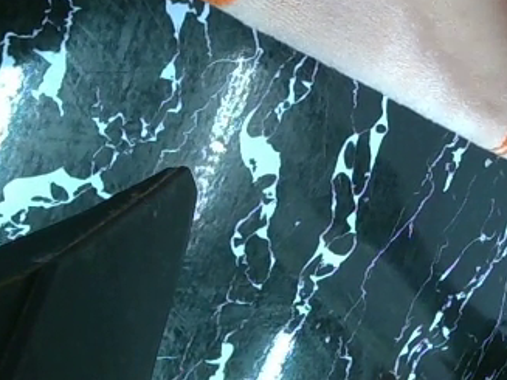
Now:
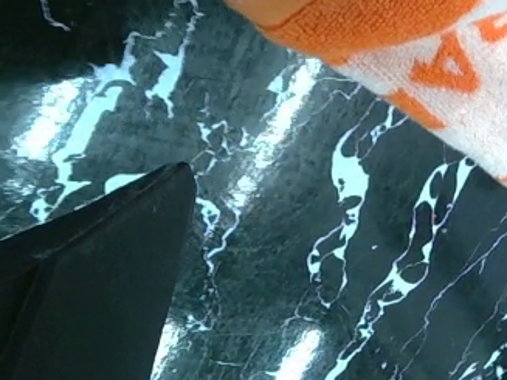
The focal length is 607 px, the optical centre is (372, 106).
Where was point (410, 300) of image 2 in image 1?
[343, 271]
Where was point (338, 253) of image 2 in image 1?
[261, 233]
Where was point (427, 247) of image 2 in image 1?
[351, 217]
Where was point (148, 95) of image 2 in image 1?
[34, 95]
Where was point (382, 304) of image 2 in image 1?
[315, 279]
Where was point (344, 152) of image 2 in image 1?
[251, 132]
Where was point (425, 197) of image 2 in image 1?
[341, 169]
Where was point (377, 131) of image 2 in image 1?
[281, 107]
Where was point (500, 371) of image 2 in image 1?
[446, 331]
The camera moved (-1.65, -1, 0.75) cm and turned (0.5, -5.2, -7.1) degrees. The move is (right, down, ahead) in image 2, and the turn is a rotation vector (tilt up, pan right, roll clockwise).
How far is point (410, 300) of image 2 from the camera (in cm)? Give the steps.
In image 1: (343, 271)
Lens distortion: small
Corrected for the turn = (343, 271) rotated by (-0.5, 5.2, 7.1) degrees = (377, 275)
Parallax in x = 377 − 410 = -33 px
Pixels from centre = 377 − 372 = 5 px
Depth = (focal length × move right − pixels from centre × move ahead) / parallax = (607 × (-1.65) − 5 × 0.75) / (-33) = (-1001.55 − 3.75) / (-33) = -1005.3 / (-33) = 30.5 cm
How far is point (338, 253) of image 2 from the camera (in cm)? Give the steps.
In image 1: (261, 233)
Lens distortion: small
Corrected for the turn = (261, 233) rotated by (-0.5, 5.2, 7.1) degrees = (302, 226)
Parallax in x = 302 − 338 = -36 px
Pixels from centre = 302 − 372 = -70 px
Depth = (focal length × move right − pixels from centre × move ahead) / parallax = (607 × (-1.65) − (-70) × 0.75) / (-36) = (-1001.55 − (-52.5)) / (-36) = -949.05 / (-36) = 26.4 cm
